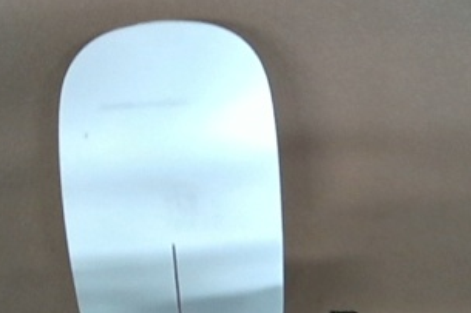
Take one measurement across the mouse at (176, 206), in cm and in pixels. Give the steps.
Real size ≈ 5.8 cm
Edges: (63, 213), (280, 200)
Size in the image = sqrt((280 - 63)^2 + (213 - 200)^2) = 217 px
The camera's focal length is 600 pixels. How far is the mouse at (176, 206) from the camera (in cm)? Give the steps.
Distance from the camera = focal length * real size / size in the image = 600 * 5.8 / 217 = 16.0 cm
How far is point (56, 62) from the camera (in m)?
0.17
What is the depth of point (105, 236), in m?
0.16
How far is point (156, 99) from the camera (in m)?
0.16
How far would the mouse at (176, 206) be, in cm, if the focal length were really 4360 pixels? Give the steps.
Distance from the camera = focal length * real size / size in the image = 4360 * 5.8 / 217 = 116.5 cm
